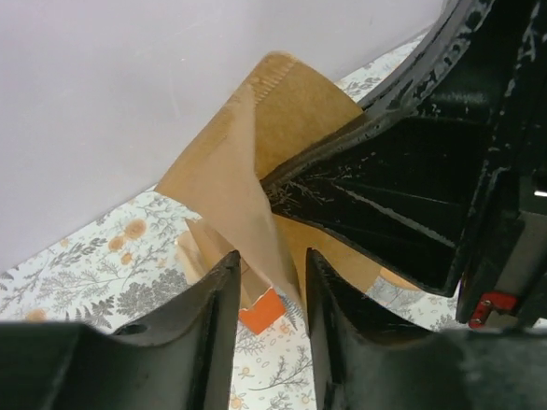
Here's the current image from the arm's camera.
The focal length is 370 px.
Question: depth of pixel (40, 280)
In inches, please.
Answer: The camera is 24.8in from pixel (40, 280).

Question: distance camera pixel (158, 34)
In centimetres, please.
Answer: Looks like 51.2cm.

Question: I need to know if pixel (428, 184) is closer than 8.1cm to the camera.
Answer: No.

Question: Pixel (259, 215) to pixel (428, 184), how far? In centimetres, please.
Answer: Around 5.5cm.

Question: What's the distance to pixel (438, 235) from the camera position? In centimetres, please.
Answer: That's 10.9cm.

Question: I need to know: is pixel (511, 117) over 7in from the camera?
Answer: No.

